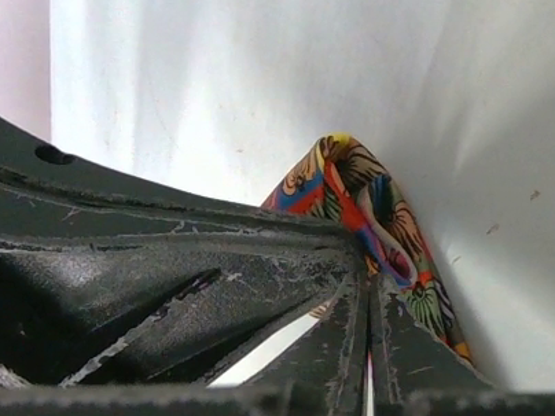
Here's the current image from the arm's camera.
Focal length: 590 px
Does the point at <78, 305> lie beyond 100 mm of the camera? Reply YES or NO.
YES
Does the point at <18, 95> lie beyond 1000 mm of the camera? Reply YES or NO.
NO
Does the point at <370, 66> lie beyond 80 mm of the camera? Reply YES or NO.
YES
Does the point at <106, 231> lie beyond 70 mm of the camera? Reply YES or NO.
YES
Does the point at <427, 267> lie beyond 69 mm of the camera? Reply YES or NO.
YES
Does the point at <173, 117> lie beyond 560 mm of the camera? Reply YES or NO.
NO
